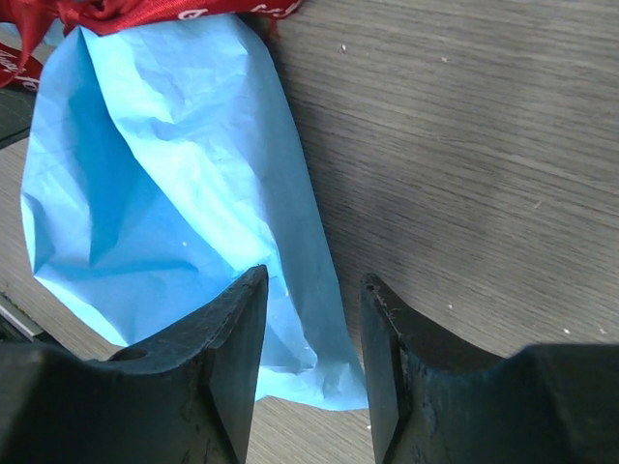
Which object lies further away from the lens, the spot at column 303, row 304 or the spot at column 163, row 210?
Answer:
the spot at column 163, row 210
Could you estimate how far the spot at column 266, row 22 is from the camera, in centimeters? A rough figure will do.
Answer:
around 20 cm
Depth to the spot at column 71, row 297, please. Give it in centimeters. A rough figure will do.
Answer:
around 17 cm
